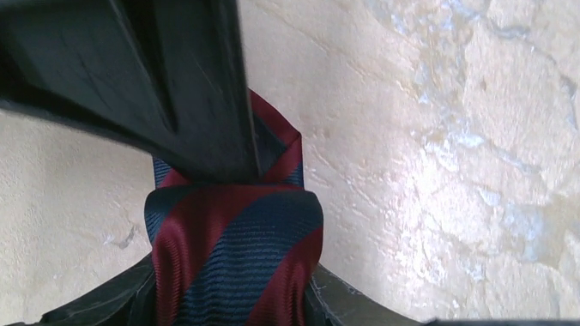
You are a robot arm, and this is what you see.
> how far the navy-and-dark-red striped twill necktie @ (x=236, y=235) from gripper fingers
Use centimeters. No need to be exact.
4 cm
